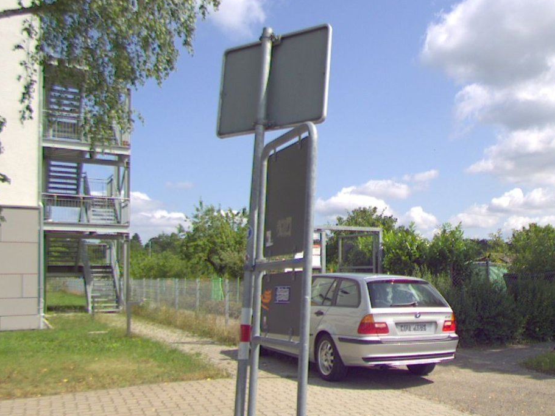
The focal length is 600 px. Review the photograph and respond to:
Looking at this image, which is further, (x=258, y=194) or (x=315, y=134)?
(x=258, y=194)

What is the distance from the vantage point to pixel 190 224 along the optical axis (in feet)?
118

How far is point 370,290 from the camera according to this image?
9175 mm

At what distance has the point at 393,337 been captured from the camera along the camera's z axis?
733cm

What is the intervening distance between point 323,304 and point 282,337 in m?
1.34

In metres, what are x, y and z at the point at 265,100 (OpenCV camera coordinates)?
(-0.06, -0.64, 3.93)

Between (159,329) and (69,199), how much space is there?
14.5 meters

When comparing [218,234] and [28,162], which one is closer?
[28,162]

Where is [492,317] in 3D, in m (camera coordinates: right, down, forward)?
(4.24, 2.07, 11.37)

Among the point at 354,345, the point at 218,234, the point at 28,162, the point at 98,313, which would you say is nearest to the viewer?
the point at 354,345

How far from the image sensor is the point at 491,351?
10.4m

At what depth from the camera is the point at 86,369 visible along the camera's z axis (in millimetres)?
8835

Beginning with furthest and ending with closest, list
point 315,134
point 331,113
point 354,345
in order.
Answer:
1. point 354,345
2. point 331,113
3. point 315,134

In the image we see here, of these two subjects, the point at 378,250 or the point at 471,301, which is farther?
the point at 378,250

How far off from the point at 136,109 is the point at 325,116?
172 inches

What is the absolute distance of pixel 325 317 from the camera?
812 centimetres

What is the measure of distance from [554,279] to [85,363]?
9.66 metres

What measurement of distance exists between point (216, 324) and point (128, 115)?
24.0ft

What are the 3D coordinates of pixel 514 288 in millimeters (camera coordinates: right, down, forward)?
(5195, 1677, 12619)

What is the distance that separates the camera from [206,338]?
13084 mm

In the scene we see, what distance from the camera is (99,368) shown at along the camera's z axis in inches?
353

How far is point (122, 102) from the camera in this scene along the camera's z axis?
765 cm

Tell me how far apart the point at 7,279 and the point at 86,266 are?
453 inches
